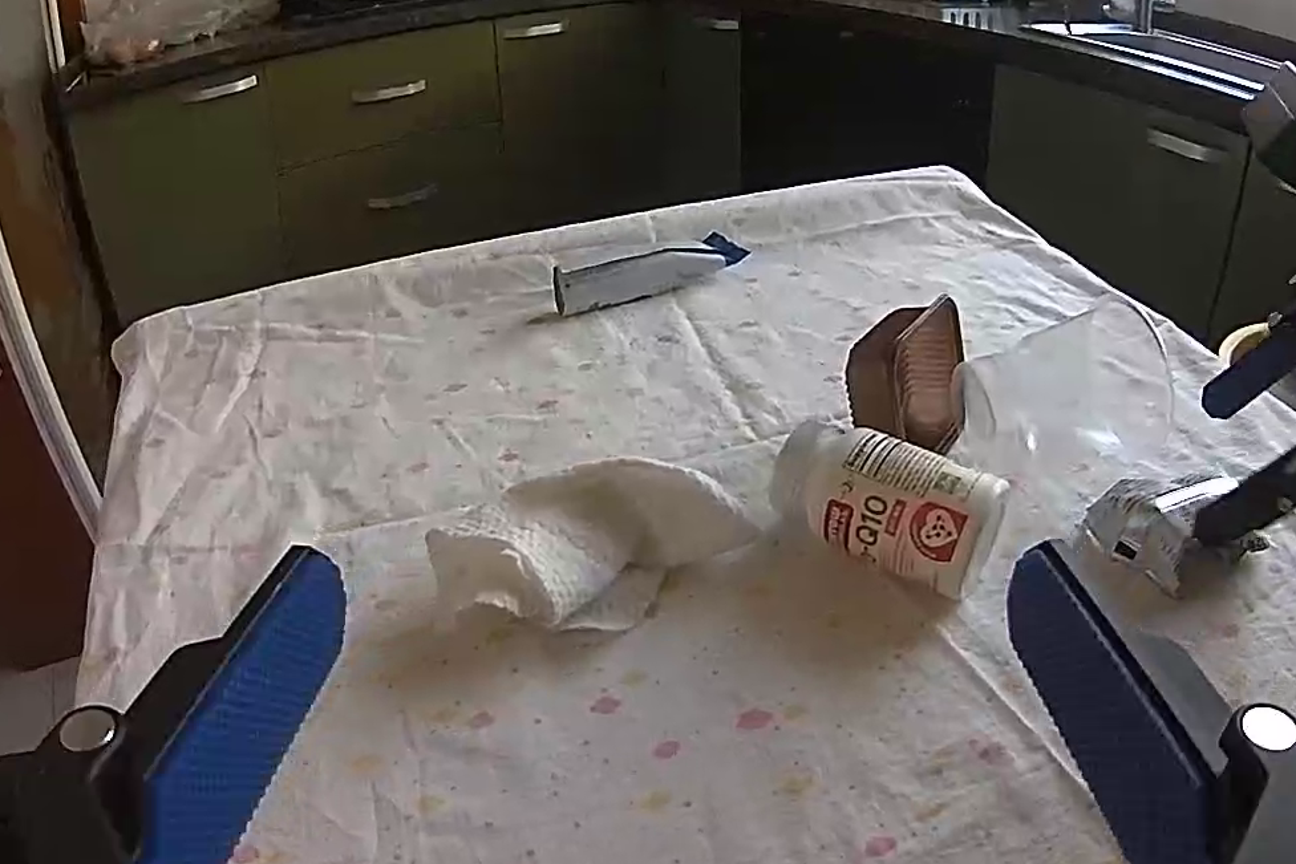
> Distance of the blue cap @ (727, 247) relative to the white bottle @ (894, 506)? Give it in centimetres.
Approximately 27.8 centimetres.
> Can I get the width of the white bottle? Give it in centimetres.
Just about 4.4 centimetres.
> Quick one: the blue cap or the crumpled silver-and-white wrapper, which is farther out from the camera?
I'd go with the blue cap.
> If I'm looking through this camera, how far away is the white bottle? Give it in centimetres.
Its depth is about 26.9 centimetres.
